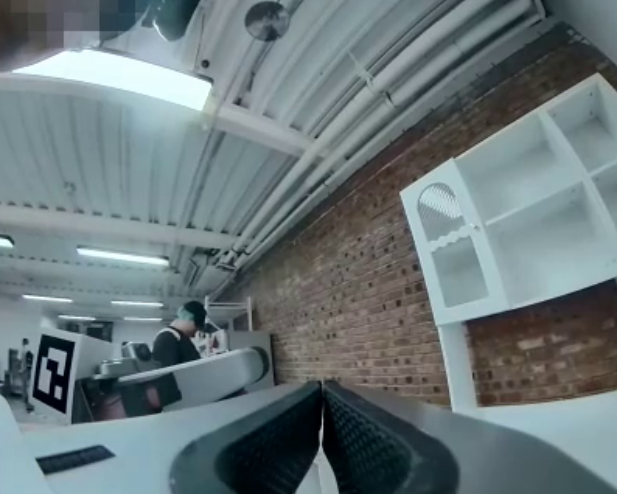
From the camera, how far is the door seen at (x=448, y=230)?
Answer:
862 millimetres
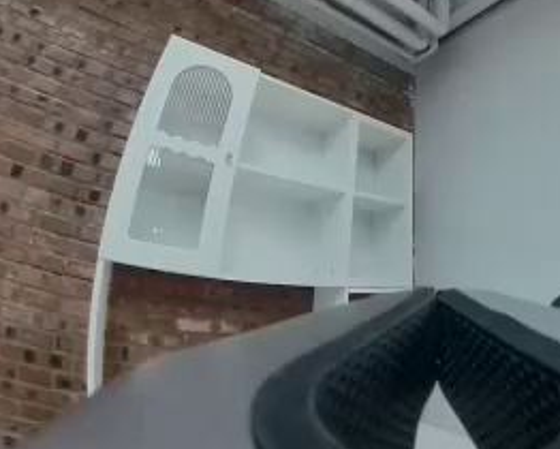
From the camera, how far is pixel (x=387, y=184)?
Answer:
1357 millimetres
